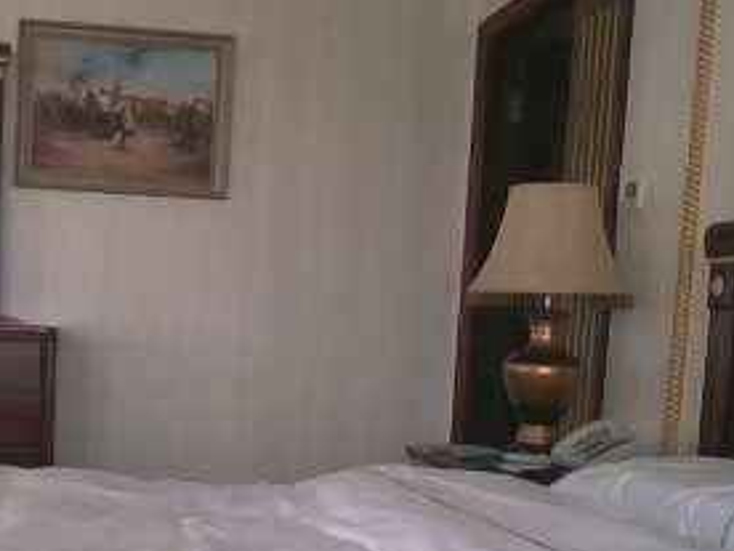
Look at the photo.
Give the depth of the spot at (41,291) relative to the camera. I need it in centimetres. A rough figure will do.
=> 357
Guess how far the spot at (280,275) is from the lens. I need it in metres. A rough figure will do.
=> 3.81
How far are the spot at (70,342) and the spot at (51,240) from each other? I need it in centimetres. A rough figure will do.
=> 36
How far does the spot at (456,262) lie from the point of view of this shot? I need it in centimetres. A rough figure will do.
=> 399
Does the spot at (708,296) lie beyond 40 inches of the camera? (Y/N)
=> Y
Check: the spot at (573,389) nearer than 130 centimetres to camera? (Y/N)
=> N
